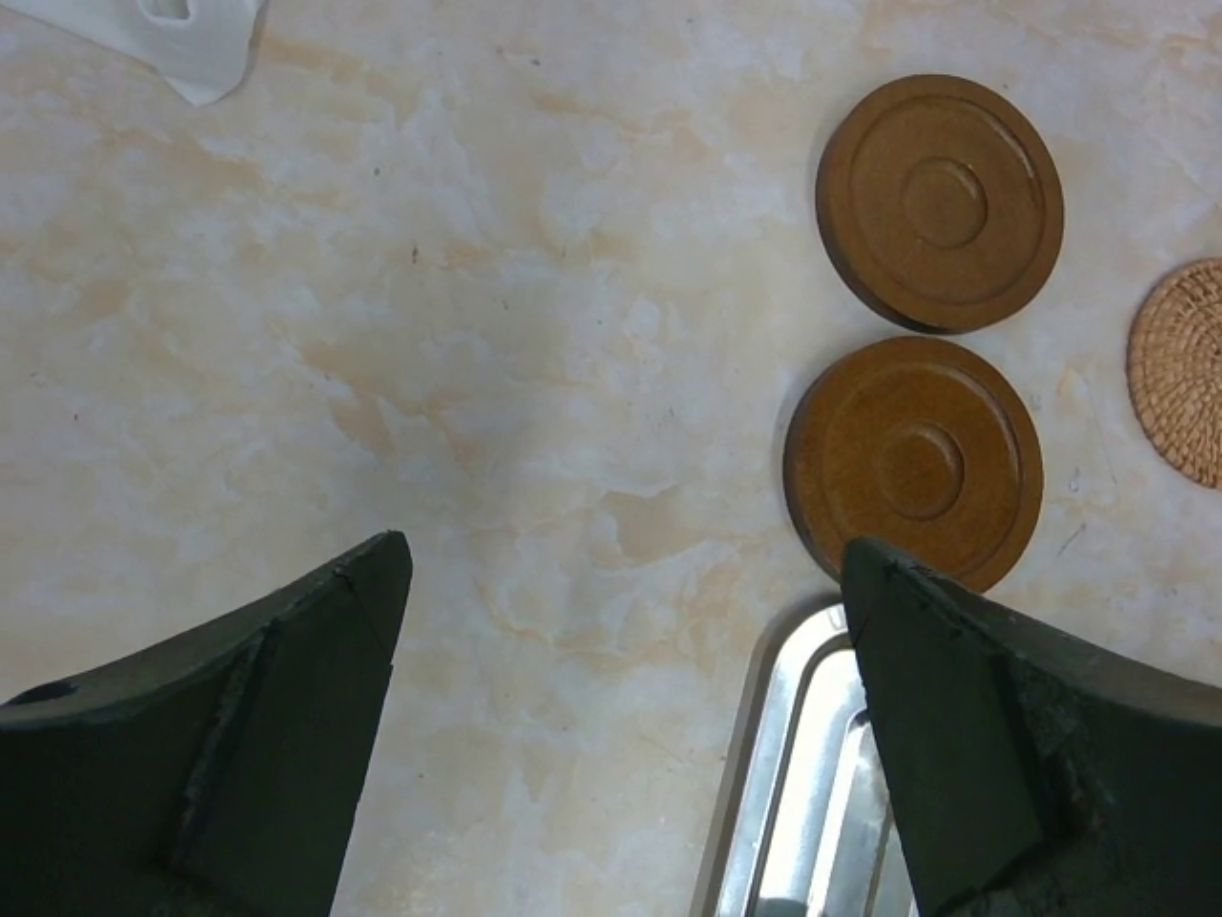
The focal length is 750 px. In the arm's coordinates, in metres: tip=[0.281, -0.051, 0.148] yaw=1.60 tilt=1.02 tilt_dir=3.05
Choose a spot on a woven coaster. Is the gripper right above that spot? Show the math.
Woven coaster: at (1177, 325)
Spot straight below the gripper: (563, 558)
Offset right in the image: about 0.273 m
Offset up in the image: about 0.101 m
Image right, in the arm's axes = (cos(yaw), sin(yaw)) = (cos(1.60), sin(1.60)) = (-0.029, 1.000)
Image up, in the arm's axes = (-sin(yaw), cos(yaw)) = (-1.000, -0.029)
Move = offset right * image right + offset up * image up = 0.273 * (-0.029, 1.000) + 0.101 * (-1.000, -0.029) = (-0.109, 0.270) m
New position = tip + move = (0.281, -0.051) + (-0.109, 0.270) = (0.172, 0.219) m
Length of the move = sqrt((-0.109)^2 + 0.270^2) = 0.291 m
Lined up (within 0.02 m)? 0.291 >= 0.02, so no
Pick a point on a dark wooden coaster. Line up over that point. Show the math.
Dark wooden coaster: at (913, 444)
Spot straight below the gripper: (563, 558)
Offset right in the image: about 0.140 m
Offset up in the image: about 0.045 m
Image right, in the arm's axes = (cos(yaw), sin(yaw)) = (cos(1.60), sin(1.60)) = (-0.029, 1.000)
Image up, in the arm's axes = (-sin(yaw), cos(yaw)) = (-1.000, -0.029)
Move = offset right * image right + offset up * image up = 0.140 * (-0.029, 1.000) + 0.045 * (-1.000, -0.029) = (-0.049, 0.139) m
New position = tip + move = (0.281, -0.051) + (-0.049, 0.139) = (0.232, 0.088) m
Length of the move = sqrt((-0.049)^2 + 0.139^2) = 0.147 m
Lined up to begin with (within 0.02 m)? 0.147 >= 0.02, so no
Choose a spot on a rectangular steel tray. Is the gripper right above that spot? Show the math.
Rectangular steel tray: at (804, 841)
Spot straight below the gripper: (563, 558)
Offset right in the image: about 0.094 m
Offset up in the image: about -0.109 m
Image right, in the arm's axes = (cos(yaw), sin(yaw)) = (cos(1.60), sin(1.60)) = (-0.029, 1.000)
Image up, in the arm's axes = (-sin(yaw), cos(yaw)) = (-1.000, -0.029)
Move = offset right * image right + offset up * image up = 0.094 * (-0.029, 1.000) + (-0.109) * (-1.000, -0.029) = (0.106, 0.097) m
New position = tip + move = (0.281, -0.051) + (0.106, 0.097) = (0.387, 0.046) m
Length of the move = sqrt(0.106^2 + 0.097^2) = 0.144 m
Lined up (within 0.02 m)? 0.144 >= 0.02, so no
